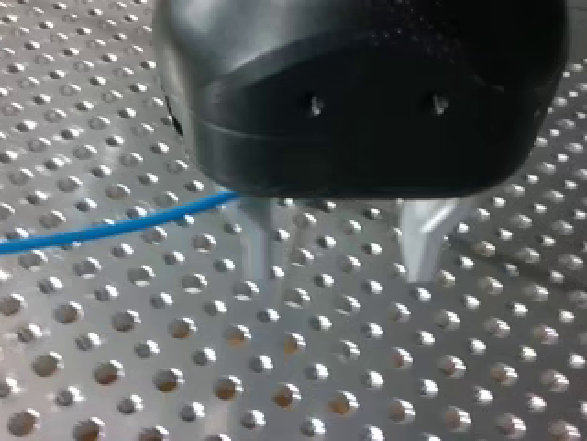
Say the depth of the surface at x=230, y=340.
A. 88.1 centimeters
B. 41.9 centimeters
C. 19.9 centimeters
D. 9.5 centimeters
C.
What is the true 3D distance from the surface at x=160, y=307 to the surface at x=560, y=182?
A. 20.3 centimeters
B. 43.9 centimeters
A.
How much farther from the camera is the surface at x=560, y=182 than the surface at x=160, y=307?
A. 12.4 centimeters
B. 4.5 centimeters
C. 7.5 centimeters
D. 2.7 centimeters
C.
